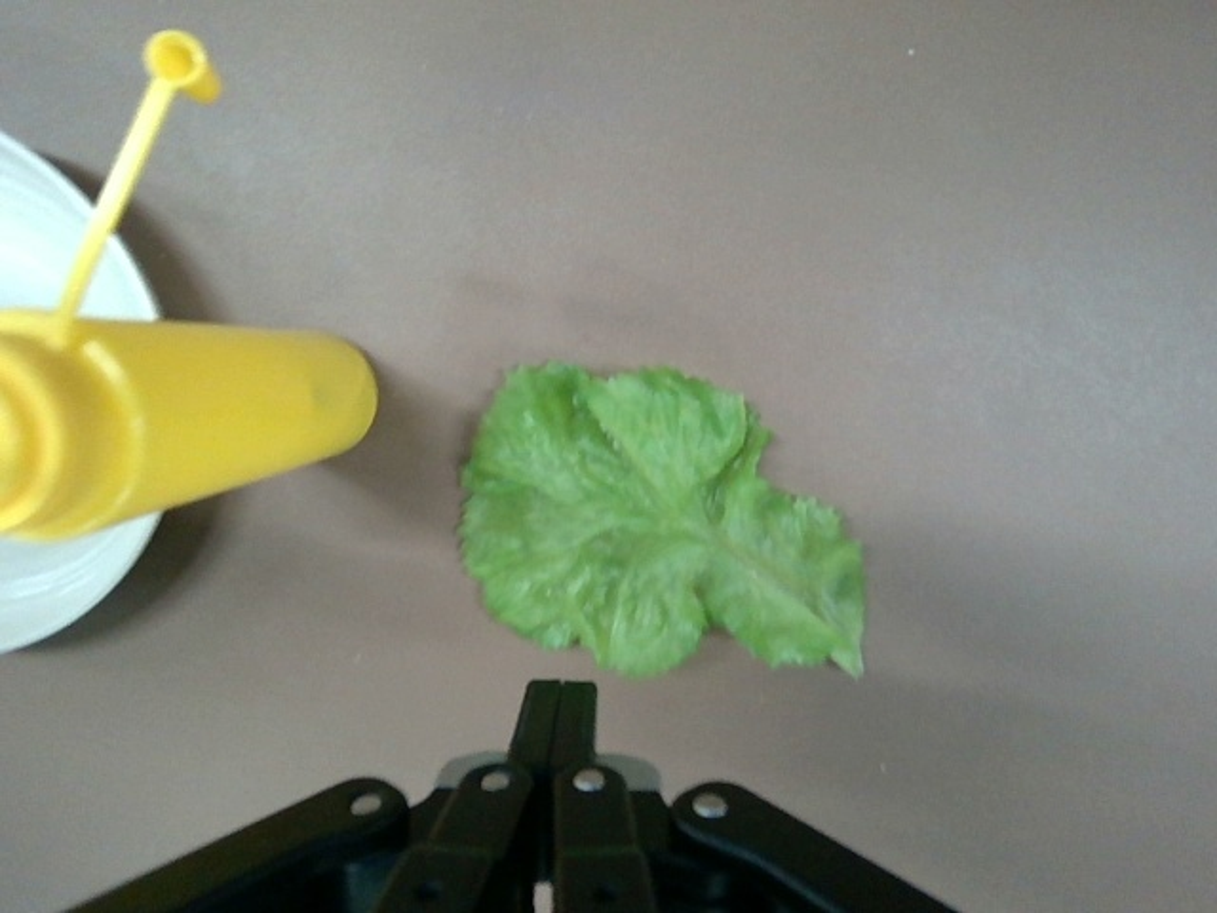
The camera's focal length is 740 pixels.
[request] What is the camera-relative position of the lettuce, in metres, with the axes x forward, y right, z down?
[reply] (0.261, 0.003, 0.024)
